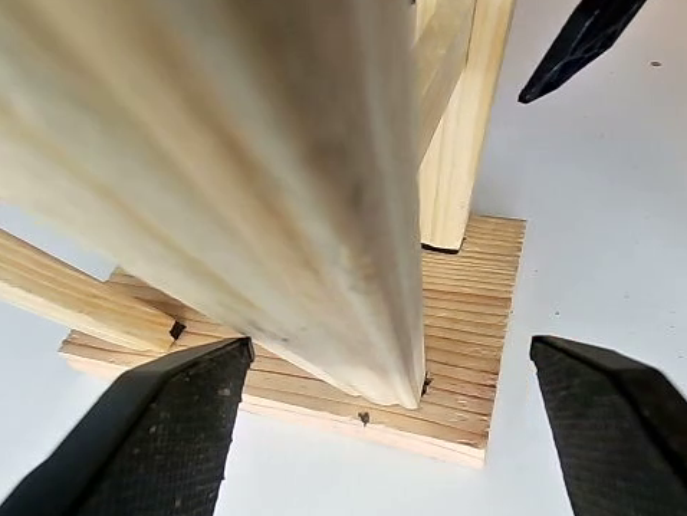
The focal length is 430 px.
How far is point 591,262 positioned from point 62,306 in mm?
265

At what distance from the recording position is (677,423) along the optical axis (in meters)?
0.055

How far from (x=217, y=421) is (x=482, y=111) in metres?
0.159

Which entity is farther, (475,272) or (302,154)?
(475,272)

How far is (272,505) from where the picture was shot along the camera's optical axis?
193 millimetres

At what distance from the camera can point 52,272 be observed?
186mm

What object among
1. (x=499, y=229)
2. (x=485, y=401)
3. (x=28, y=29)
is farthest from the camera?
(x=499, y=229)

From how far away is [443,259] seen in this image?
23.8 centimetres

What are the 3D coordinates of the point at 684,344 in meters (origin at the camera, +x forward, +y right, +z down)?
(0.202, 0.170, 0.042)

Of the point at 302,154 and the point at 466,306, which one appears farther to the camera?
the point at 466,306

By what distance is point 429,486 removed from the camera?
18.3cm

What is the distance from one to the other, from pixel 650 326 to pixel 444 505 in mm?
140

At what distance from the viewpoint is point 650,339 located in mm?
207

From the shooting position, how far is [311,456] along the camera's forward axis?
20.4cm

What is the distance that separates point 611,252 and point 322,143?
9.42 inches

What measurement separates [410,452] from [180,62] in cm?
18.8

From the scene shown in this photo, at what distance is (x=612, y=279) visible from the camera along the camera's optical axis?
0.234 m

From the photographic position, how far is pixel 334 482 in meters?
0.194

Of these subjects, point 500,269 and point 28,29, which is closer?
point 28,29

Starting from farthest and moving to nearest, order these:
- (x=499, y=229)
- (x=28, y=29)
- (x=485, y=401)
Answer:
(x=499, y=229)
(x=485, y=401)
(x=28, y=29)

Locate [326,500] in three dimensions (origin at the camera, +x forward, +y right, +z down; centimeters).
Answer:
(18.9, -0.8, 11.2)

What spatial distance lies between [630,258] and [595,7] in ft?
0.436

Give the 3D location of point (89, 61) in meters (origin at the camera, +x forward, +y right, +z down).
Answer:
(0.054, -0.028, -0.021)
